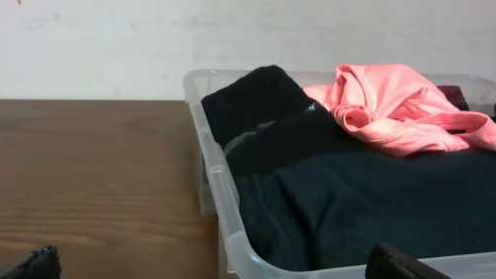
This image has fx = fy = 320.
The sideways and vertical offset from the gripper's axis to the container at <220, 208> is 0.8 centimeters right and 3.4 centimeters down.
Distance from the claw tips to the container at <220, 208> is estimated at 8.1 centimeters.
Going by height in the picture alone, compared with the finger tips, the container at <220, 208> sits higher.
